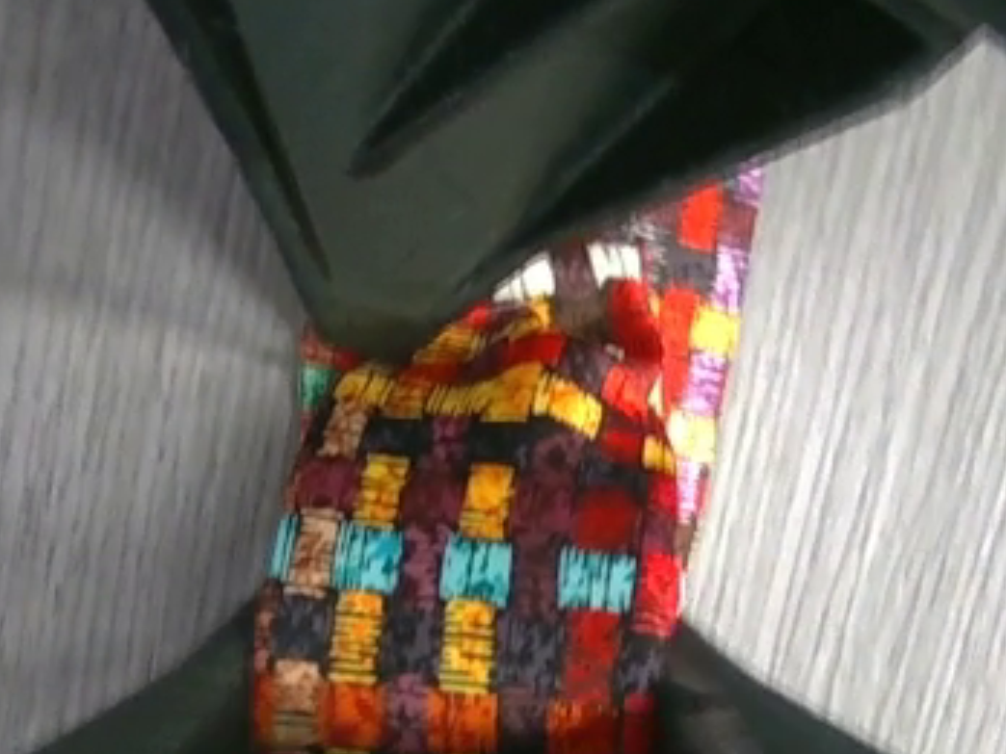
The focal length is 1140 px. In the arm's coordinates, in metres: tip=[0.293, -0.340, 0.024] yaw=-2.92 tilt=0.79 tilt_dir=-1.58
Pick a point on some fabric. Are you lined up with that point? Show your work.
Fabric: at (495, 492)
Spot straight below the gripper: (462, 607)
Error right in the picture ~ -0.003 m
Error up in the picture ~ 0.020 m
Picture right, in the arm's axes = (cos(yaw), sin(yaw)) = (cos(-2.92), sin(-2.92)) = (-0.976, -0.220)
Picture up, in the arm's axes = (-sin(yaw), cos(yaw)) = (0.220, -0.976)
Move = error right * picture right + error up * picture up = -0.003 * (-0.976, -0.220) + 0.020 * (0.220, -0.976) = (0.007, -0.019) m
Goal = tip + move = (0.293, -0.340) + (0.007, -0.019) = (0.300, -0.359) m
Distance to move = sqrt(0.007**2 + (-0.019)**2) = 0.02025 m
Lined up (within 0.02 m)? 0.02025 >= 0.02, so no
